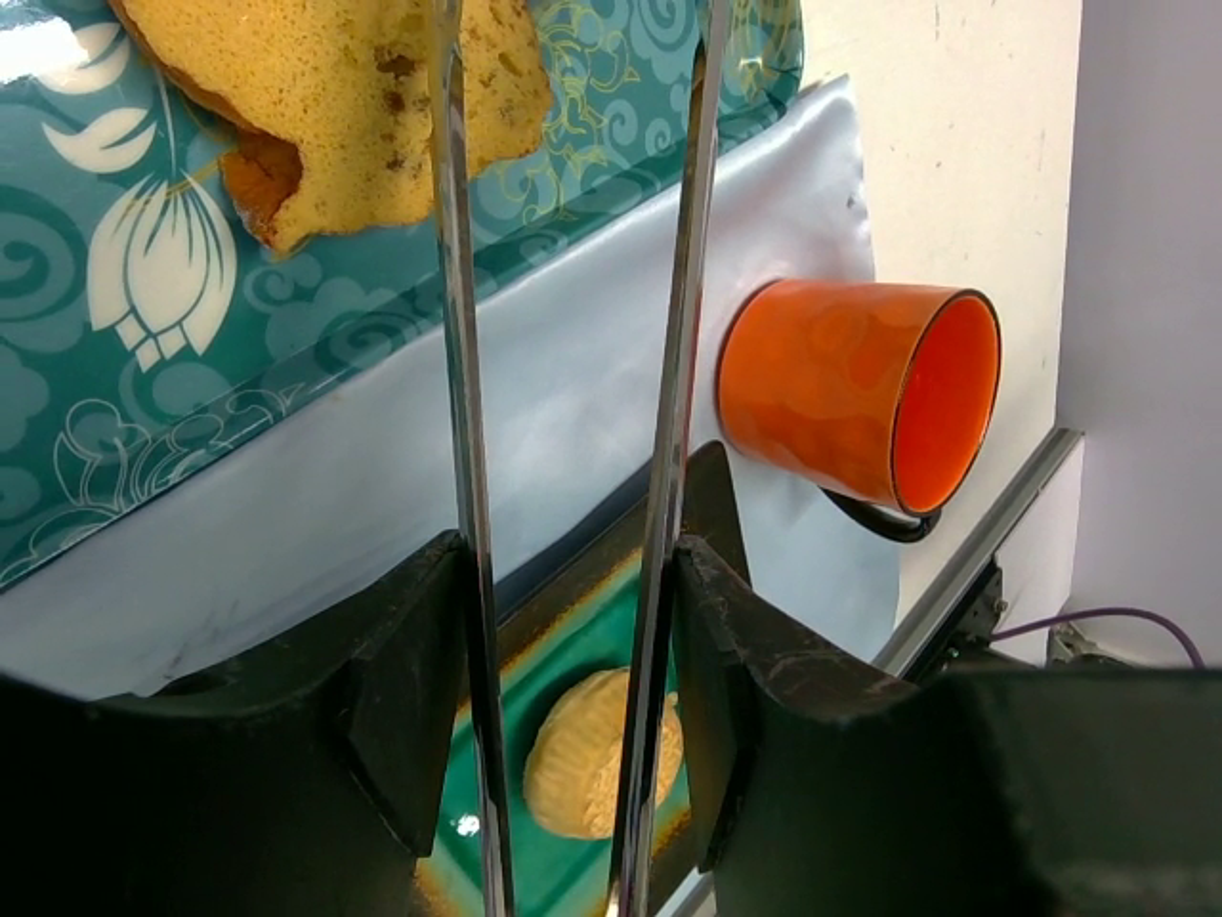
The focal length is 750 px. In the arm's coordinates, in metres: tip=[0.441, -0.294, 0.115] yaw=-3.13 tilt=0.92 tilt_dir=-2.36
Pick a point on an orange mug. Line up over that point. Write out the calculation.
Orange mug: pixel (860, 386)
Going straight down, the gripper lands at: (364, 456)
Offset right in the image ≈ 0.160 m
Offset up in the image ≈ 0.008 m
Image right, in the arm's axes = (cos(yaw), sin(yaw)) = (cos(-3.13), sin(-3.13)) = (-1.000, -0.012)
Image up, in the arm's axes = (-sin(yaw), cos(yaw)) = (0.012, -1.000)
Move = offset right × image right + offset up × image up = 0.160 × (-1.000, -0.012) + 0.008 × (0.012, -1.000) = (-0.160, -0.010) m
Goal = tip + move = (0.441, -0.294) + (-0.160, -0.010) = (0.281, -0.304) m
Length of the move = √((-0.160)² + (-0.010)²) = 0.160 m
Lined up before moving (within 0.02 m)? 0.160 ≥ 0.02, so no
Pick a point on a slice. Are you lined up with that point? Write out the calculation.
Slice: pixel (319, 81)
Going straight down, the gripper lands at: (364, 456)
Offset right in the image ≈ -0.013 m
Offset up in the image ≈ 0.091 m
Image right, in the arm's axes = (cos(yaw), sin(yaw)) = (cos(-3.13), sin(-3.13)) = (-1.000, -0.012)
Image up, in the arm's axes = (-sin(yaw), cos(yaw)) = (0.012, -1.000)
Move = offset right × image right + offset up × image up = -0.013 × (-1.000, -0.012) + 0.091 × (0.012, -1.000) = (0.014, -0.091) m
Goal = tip + move = (0.441, -0.294) + (0.014, -0.091) = (0.455, -0.385) m
Length of the move = √(0.014² + (-0.091)²) = 0.092 m
Lined up (within 0.02 m)? 0.092 ≥ 0.02, so no
